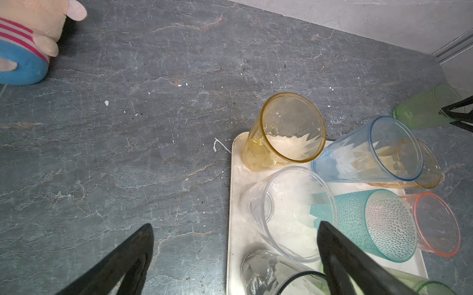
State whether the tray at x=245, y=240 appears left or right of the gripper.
right
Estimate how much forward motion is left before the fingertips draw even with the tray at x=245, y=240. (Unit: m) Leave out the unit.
0.11
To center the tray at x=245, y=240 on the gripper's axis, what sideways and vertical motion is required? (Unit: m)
right 0.02, down 0.17
